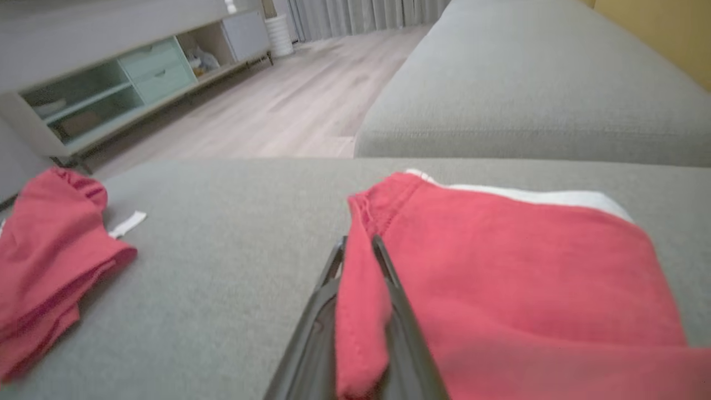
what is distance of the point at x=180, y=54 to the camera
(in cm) It's about 185.8 cm away.
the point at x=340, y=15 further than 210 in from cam No.
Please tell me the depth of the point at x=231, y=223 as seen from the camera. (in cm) Depth: 27.0 cm.
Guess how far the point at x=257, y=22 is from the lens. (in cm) About 239.1 cm.
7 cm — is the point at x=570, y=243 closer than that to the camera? No.
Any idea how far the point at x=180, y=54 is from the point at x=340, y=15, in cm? Looks like 199.7 cm.
